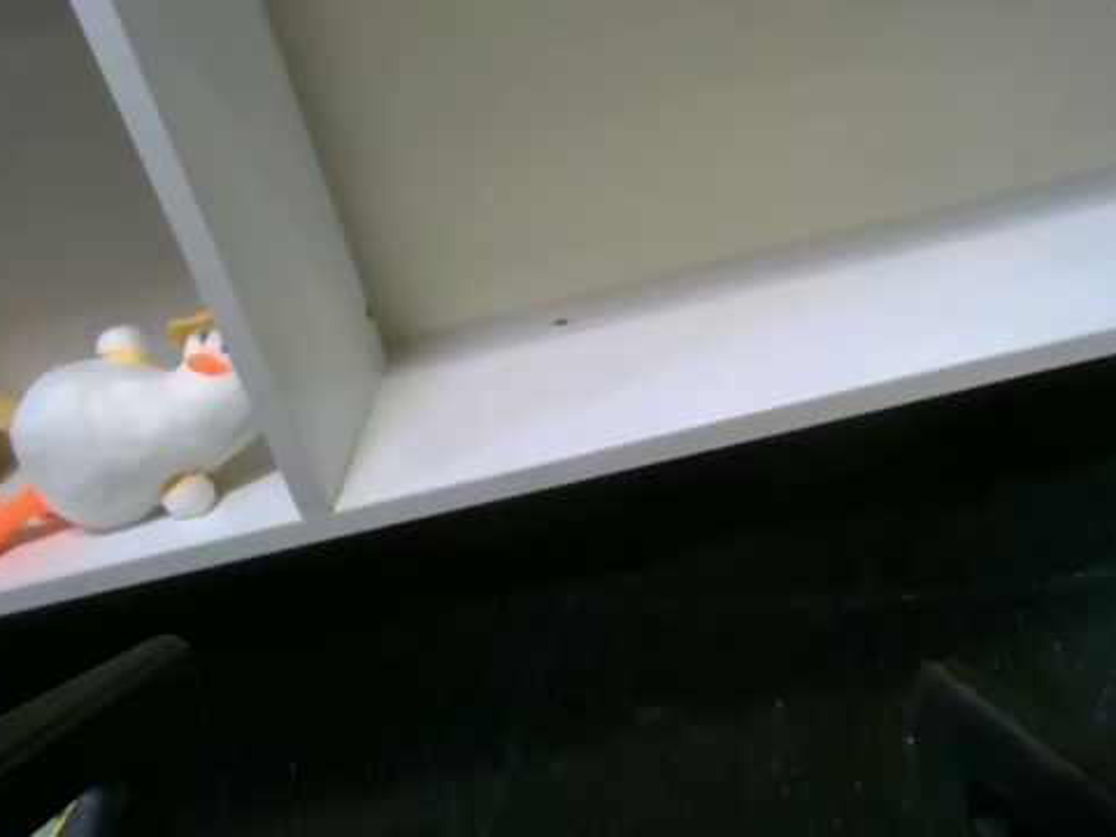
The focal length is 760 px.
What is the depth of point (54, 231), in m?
0.415
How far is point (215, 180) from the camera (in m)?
0.279
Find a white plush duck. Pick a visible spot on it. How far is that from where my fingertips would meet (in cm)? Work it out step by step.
Where the fingertips would meet: at (565, 659), depth: about 9.9 cm
White plush duck: at (126, 431), depth: about 32.1 cm
Forward = object depth - fingertip depth = 32.1 - 9.9 = 22.2 cm
Right of the fingertips: about -18.5 cm
Down from the fingertips: about -2.8 cm
Distance = sqrt(forward^2 + right^2 + down^2) = sqrt(22.2^2 + (-18.5)^2 + (-2.8)^2) = 29.0 cm
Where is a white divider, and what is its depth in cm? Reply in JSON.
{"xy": [187, 54], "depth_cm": 27.7}
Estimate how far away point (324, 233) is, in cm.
40.4
